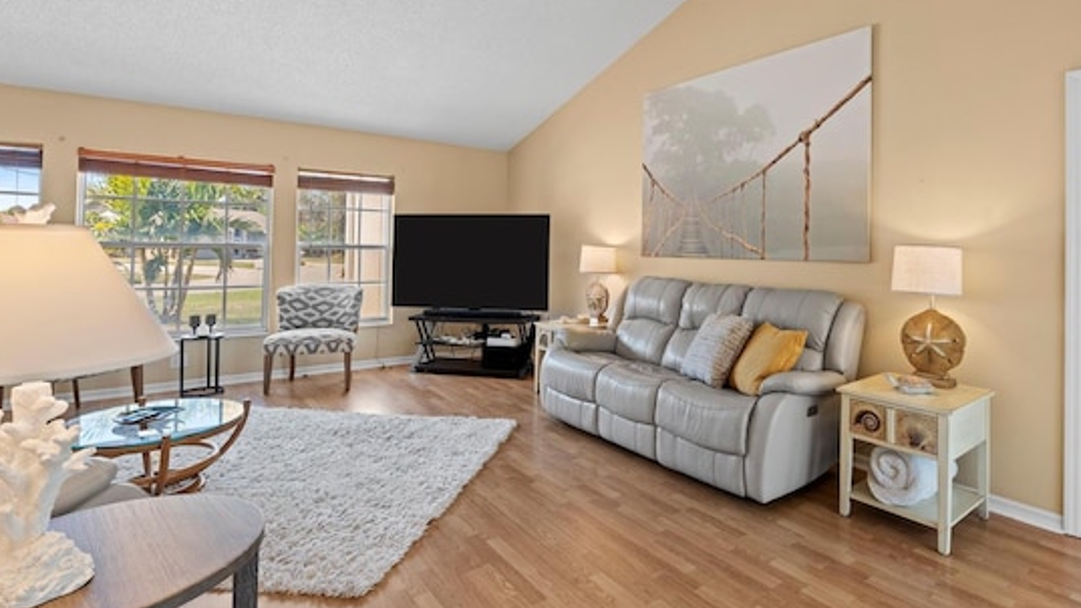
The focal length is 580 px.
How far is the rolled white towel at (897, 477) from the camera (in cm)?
269.5
